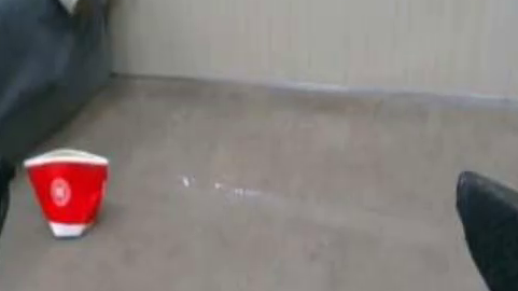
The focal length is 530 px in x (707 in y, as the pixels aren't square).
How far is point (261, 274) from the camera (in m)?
0.815
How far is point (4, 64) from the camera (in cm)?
104.4
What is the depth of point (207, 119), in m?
1.253
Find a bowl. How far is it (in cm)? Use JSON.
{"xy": [68, 193], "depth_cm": 92.4}
